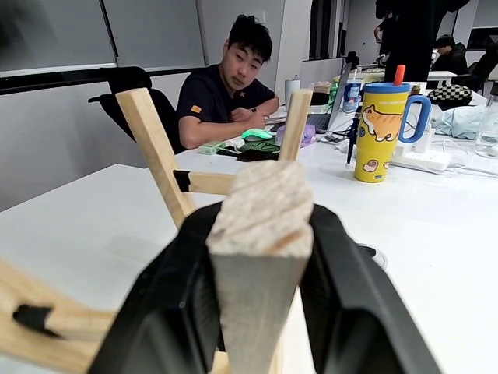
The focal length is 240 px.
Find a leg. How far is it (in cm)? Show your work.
Position in the image: (261, 225)
Opposite edges: (213, 266), (304, 268)
Span in pixels = √((304 - 213)² + (268 - 266)²) = 91 px
True span ≈ 2.4 cm
Distance = focal length · true span / span in pixels = 240 · 2.4 / 91 = 6.3 cm
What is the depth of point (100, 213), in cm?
50.4
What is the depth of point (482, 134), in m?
0.678
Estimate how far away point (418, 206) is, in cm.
45.8
